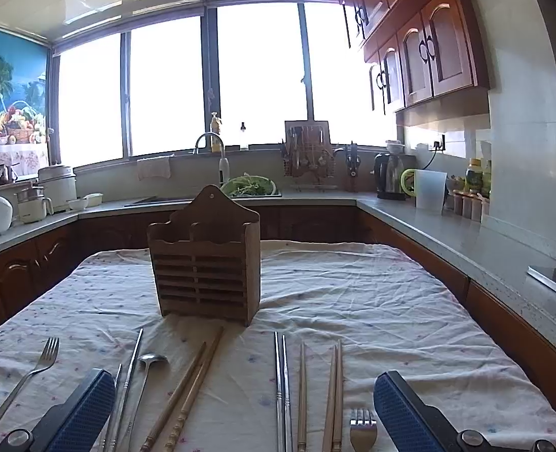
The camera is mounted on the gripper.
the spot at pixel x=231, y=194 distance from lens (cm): 168
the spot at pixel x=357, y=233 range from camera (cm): 142
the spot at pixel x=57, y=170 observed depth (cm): 160
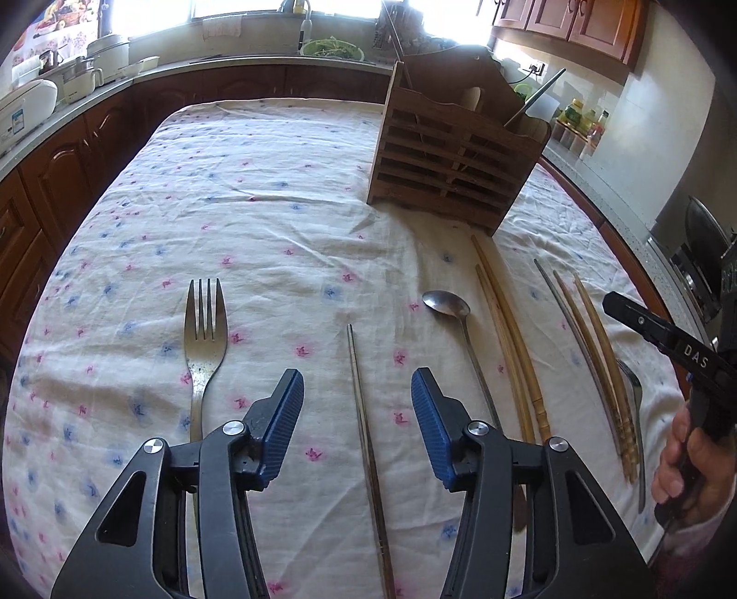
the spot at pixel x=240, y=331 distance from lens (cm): 16
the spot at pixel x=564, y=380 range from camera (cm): 18
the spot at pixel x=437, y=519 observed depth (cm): 11
